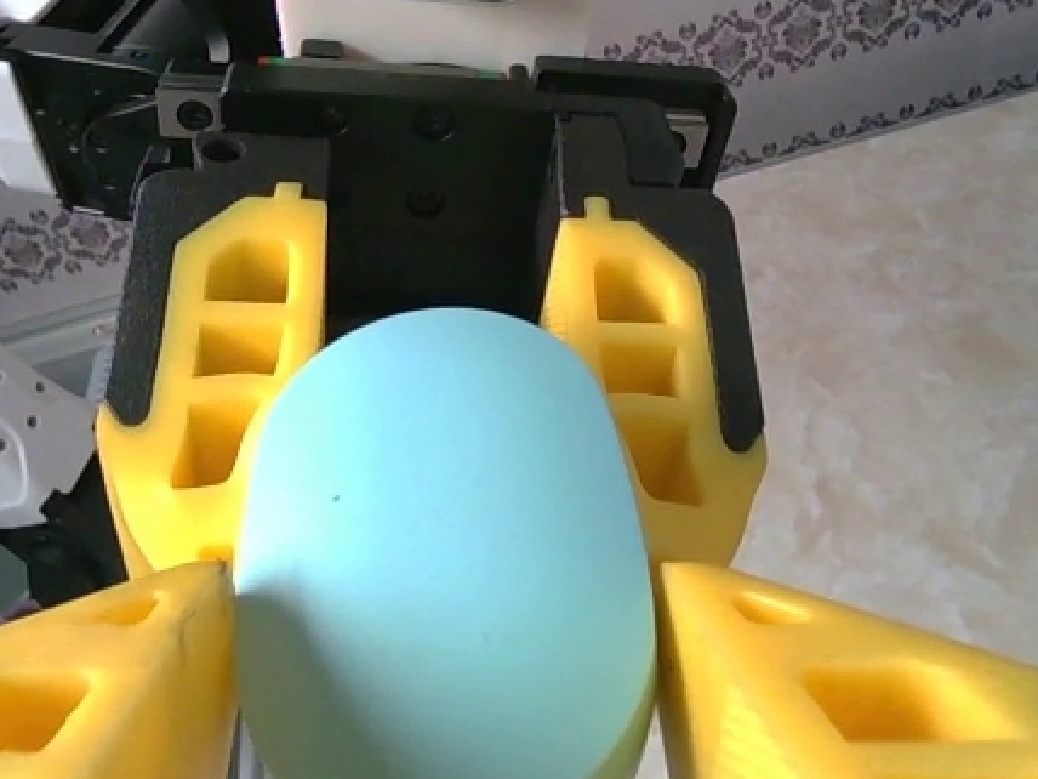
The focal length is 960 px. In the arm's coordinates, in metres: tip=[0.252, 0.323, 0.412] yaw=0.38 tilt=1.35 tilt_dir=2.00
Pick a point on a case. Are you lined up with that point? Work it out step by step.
Case: pixel (445, 559)
Spot straight below the gripper: (450, 611)
Offset right in the picture ≈ 0.001 m
Offset up in the picture ≈ 0.001 m
Picture right, in the arm's axes = (cos(yaw), sin(yaw)) = (cos(0.38), sin(0.38)) = (0.929, 0.371)
Picture up, in the arm's axes = (-sin(yaw), cos(yaw)) = (-0.371, 0.929)
Move = offset right × picture right + offset up × picture up = 0.001 × (0.929, 0.371) + 0.001 × (-0.371, 0.929) = (0.001, 0.001) m
New position = tip + move = (0.252, 0.323) + (0.001, 0.001) = (0.253, 0.324) m
Distance to move = √(0.001² + 0.001²) = 0.001 m
Lined up (within 0.02 m)? 0.001 < 0.02, so yes
